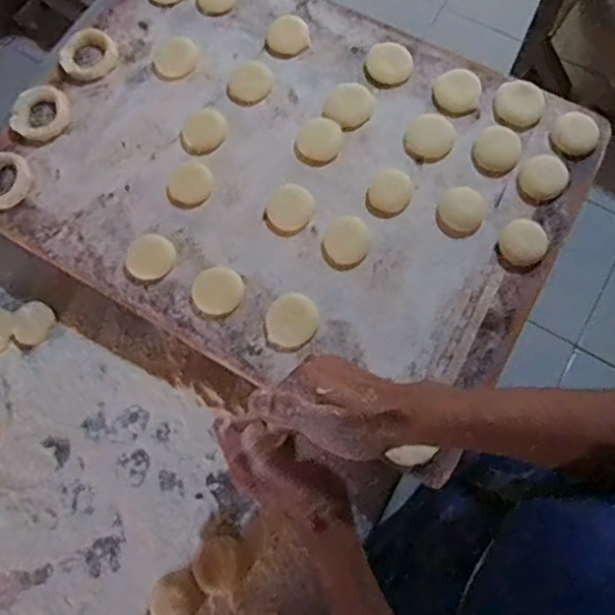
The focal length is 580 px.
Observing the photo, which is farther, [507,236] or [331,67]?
[331,67]

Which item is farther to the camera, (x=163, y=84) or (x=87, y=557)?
(x=163, y=84)

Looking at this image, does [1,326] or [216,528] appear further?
[1,326]

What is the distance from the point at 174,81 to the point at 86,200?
16.5cm

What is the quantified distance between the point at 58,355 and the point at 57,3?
5.217 ft

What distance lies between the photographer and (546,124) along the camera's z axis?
0.588 m

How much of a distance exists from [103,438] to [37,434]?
0.220 feet

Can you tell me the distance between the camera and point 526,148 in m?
0.580

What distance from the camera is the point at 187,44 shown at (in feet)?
2.143

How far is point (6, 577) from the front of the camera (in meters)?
0.581

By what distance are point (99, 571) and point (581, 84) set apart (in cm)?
151.5

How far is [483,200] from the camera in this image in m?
0.581

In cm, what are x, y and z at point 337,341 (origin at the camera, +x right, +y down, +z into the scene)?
(2.9, 3.3, 56.2)

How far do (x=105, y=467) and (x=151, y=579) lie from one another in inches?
4.52

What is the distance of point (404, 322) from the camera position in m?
0.564

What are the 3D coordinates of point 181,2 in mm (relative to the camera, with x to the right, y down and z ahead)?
(-147, -358, 667)

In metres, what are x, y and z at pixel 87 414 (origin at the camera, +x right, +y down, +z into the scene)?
(-0.227, 0.109, 0.619)

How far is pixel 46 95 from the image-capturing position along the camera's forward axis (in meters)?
0.648

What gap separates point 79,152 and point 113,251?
0.421 ft

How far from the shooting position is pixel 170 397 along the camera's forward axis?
614 mm

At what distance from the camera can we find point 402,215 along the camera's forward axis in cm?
58.3
